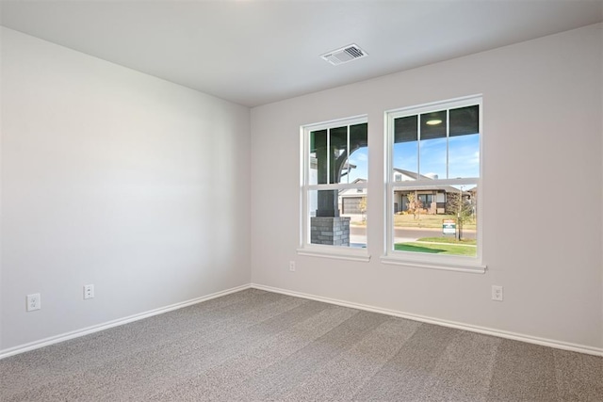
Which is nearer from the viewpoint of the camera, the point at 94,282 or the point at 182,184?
the point at 94,282

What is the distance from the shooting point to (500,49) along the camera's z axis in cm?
289

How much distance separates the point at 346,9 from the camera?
7.65 ft

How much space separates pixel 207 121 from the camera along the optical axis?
161 inches

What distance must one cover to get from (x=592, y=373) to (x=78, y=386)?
324 cm

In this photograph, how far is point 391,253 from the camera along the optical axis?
355 cm

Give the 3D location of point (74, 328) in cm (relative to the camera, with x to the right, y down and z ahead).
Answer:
(-190, 107, 291)

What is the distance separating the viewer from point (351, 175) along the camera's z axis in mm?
3893

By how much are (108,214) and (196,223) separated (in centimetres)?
99

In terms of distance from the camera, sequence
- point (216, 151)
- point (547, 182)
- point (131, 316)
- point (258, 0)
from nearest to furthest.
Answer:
1. point (258, 0)
2. point (547, 182)
3. point (131, 316)
4. point (216, 151)

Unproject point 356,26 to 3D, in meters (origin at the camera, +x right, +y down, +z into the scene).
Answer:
(0.41, -1.28, 2.55)

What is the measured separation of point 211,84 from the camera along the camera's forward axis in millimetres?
3754

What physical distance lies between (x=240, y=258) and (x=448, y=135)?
286 cm

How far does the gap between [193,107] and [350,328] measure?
9.43ft

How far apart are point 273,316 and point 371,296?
103cm

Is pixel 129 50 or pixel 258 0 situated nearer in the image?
pixel 258 0

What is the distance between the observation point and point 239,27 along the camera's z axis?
2574mm

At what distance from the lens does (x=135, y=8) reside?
2.31 m

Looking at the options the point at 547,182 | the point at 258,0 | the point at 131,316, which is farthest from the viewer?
the point at 131,316

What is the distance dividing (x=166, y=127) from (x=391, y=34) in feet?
7.84

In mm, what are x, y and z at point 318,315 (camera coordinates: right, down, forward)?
(172, 1137, 3426)

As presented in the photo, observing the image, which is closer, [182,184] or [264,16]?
[264,16]

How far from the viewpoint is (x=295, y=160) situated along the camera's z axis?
13.9 feet
